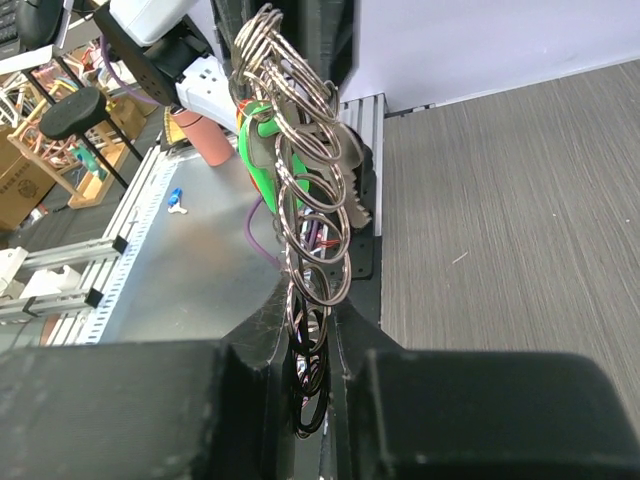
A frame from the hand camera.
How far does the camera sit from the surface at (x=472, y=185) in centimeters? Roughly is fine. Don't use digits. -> fifty-four centimetres
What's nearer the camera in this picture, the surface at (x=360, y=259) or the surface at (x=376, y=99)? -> the surface at (x=360, y=259)
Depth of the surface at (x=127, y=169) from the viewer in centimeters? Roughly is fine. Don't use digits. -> two hundred fifty-five centimetres
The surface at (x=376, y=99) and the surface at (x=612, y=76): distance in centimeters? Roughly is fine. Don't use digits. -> thirty-seven centimetres
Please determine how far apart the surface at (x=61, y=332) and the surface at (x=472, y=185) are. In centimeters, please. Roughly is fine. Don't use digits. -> seventy-one centimetres
